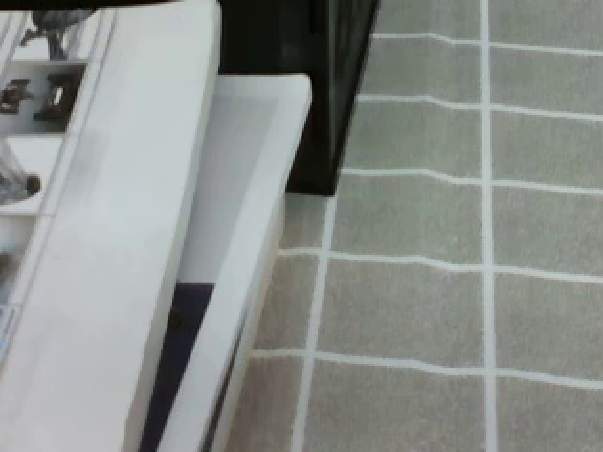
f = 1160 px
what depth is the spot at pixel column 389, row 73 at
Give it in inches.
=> The depth is 16.5 in.
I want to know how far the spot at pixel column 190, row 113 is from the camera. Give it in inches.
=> I'd estimate 11.3 in.
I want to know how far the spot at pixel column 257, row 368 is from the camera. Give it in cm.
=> Depth: 31.7 cm.
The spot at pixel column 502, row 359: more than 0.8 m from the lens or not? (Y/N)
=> N
